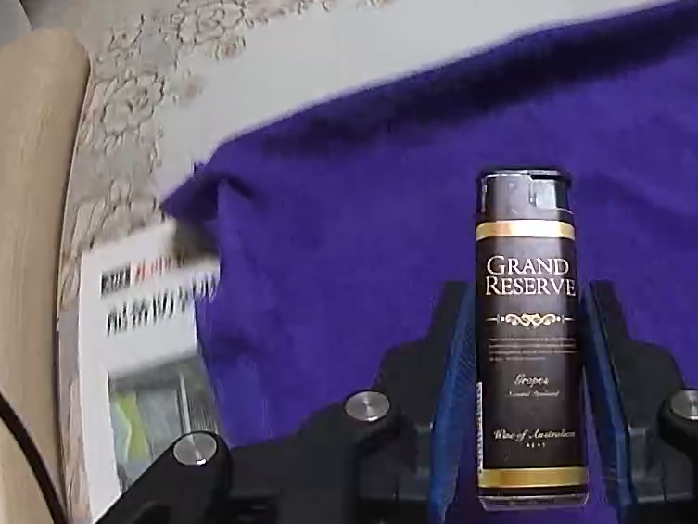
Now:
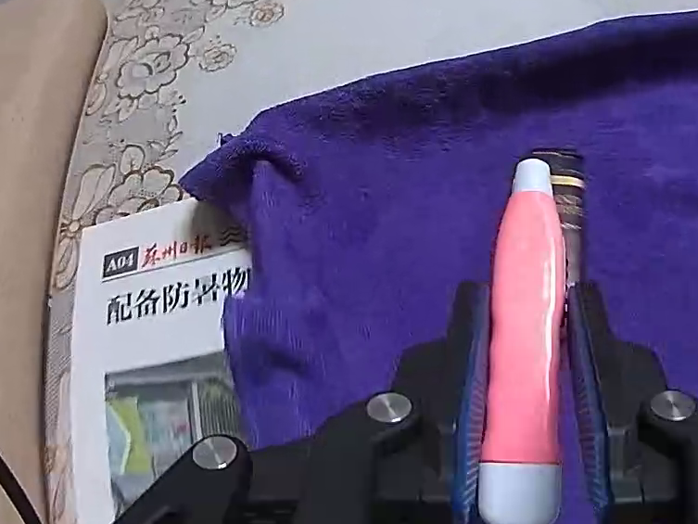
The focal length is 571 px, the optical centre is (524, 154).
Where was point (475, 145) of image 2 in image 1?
[412, 155]
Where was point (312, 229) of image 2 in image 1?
[269, 238]
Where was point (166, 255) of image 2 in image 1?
[153, 270]
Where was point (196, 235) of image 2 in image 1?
[178, 251]
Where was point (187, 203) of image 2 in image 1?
[169, 224]
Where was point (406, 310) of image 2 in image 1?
[351, 302]
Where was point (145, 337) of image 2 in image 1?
[140, 341]
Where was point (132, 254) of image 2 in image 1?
[124, 272]
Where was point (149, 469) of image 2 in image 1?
[147, 455]
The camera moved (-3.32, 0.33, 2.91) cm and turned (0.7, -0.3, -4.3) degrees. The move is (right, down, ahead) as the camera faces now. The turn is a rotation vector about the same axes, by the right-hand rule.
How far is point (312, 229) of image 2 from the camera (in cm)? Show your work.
In image 1: (269, 238)
Lens distortion: too large to triangulate
Depth by eye: about 19.3 cm
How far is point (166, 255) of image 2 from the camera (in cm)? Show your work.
In image 1: (153, 270)
Lens distortion: too large to triangulate
Depth by eye: about 20.7 cm
